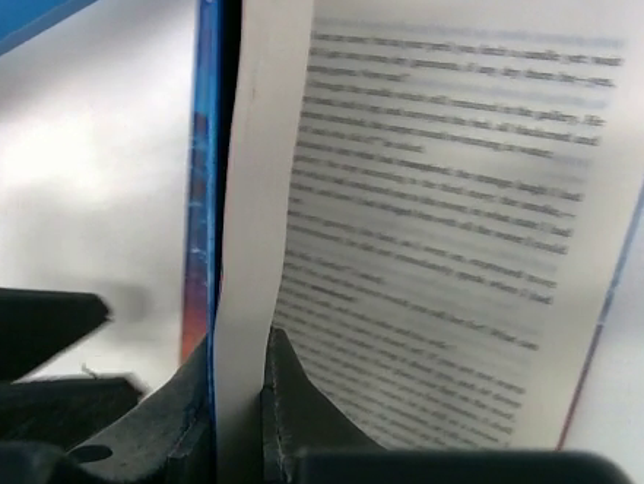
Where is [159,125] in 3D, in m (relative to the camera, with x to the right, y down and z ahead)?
(-0.070, -0.051, 0.247)

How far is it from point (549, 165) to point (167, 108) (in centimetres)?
15.1

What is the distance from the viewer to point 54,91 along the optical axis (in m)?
0.274

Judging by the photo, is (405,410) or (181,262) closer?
(405,410)

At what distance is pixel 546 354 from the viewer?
0.625 ft

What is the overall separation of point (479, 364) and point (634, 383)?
0.045 m

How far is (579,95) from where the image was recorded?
171 millimetres

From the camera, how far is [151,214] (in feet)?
0.854

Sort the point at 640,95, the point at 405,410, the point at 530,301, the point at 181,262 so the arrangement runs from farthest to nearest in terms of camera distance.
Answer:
the point at 181,262 → the point at 405,410 → the point at 530,301 → the point at 640,95

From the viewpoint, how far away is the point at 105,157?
0.875 ft

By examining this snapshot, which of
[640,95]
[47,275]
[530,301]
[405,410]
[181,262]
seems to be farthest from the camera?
[47,275]

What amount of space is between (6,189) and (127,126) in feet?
0.350

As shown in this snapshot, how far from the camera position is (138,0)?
238 millimetres

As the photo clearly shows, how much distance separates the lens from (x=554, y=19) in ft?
0.558

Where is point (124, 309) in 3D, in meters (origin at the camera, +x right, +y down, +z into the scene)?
(-0.100, 0.034, 0.283)

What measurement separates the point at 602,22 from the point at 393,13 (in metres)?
0.060

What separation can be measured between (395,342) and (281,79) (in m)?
0.149

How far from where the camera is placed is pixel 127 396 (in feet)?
0.623

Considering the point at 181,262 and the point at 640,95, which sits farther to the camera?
the point at 181,262

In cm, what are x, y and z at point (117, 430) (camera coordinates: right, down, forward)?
(-2.9, 2.7, 8.0)

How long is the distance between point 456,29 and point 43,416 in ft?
0.575

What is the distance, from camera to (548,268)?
18.5 centimetres

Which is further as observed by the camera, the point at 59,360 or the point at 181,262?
the point at 59,360
